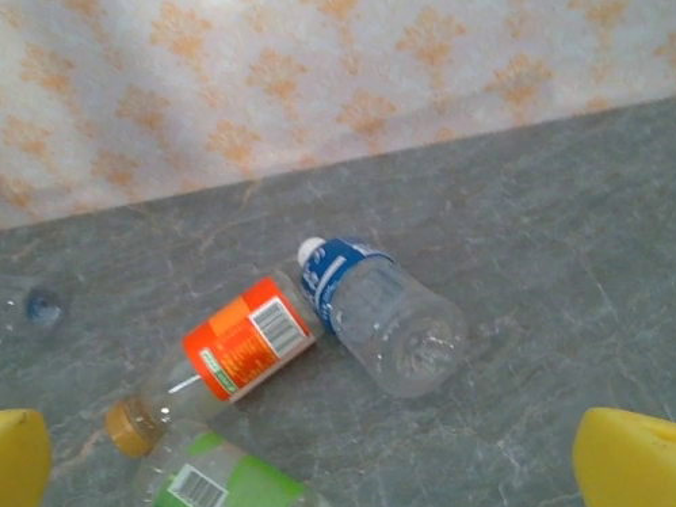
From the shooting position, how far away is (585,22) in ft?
1.47

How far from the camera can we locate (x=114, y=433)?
1.134 ft

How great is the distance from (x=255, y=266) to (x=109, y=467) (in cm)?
19.3

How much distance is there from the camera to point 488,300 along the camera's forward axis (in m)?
0.39

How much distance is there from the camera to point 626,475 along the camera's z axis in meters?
0.08

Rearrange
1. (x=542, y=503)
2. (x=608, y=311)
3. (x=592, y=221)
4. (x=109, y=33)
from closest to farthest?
(x=542, y=503)
(x=608, y=311)
(x=592, y=221)
(x=109, y=33)

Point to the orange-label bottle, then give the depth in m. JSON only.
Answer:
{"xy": [243, 343], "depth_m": 0.350}

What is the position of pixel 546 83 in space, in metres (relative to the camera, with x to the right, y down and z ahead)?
(0.191, -0.157, 0.491)

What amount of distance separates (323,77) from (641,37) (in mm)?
276

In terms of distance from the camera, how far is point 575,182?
0.44 metres

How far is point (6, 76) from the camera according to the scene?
490 millimetres

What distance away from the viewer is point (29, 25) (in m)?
0.45

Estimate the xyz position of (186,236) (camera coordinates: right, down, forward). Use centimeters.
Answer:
(-15.2, -1.7, 52.1)

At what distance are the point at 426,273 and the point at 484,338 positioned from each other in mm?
72

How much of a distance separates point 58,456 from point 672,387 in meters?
0.42

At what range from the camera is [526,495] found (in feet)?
0.99

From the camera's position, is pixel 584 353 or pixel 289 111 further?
pixel 289 111

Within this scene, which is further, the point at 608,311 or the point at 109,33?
the point at 109,33
